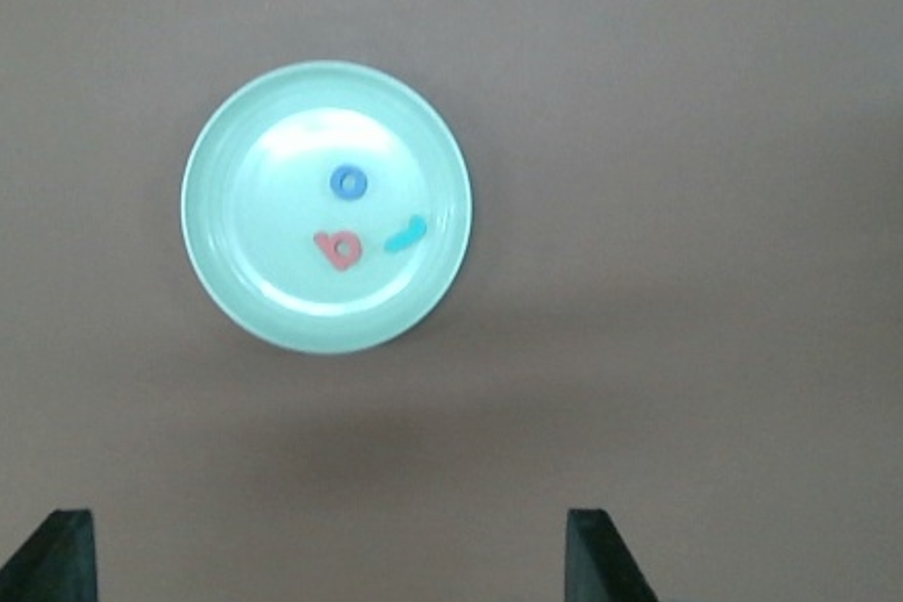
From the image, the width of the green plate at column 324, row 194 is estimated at 8 inches.
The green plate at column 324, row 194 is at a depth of 22 inches.
